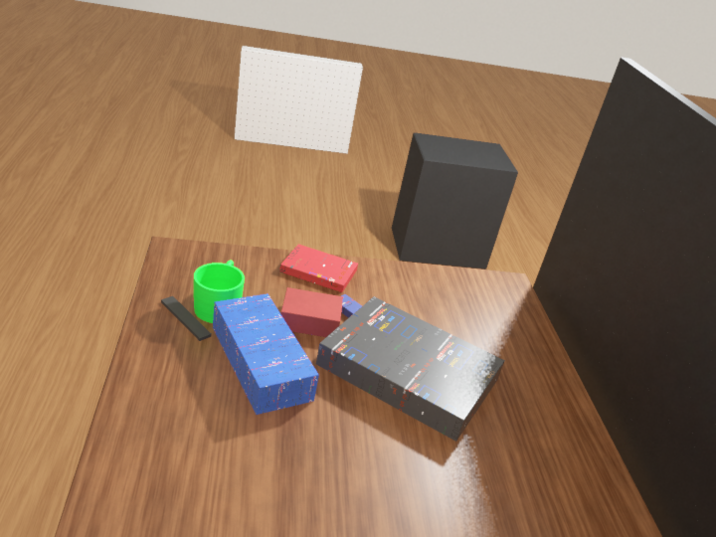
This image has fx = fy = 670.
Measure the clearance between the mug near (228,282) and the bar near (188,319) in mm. 9 mm
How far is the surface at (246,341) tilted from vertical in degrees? 90 deg
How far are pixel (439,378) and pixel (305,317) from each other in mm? 248 mm
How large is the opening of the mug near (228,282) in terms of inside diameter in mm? 76 mm
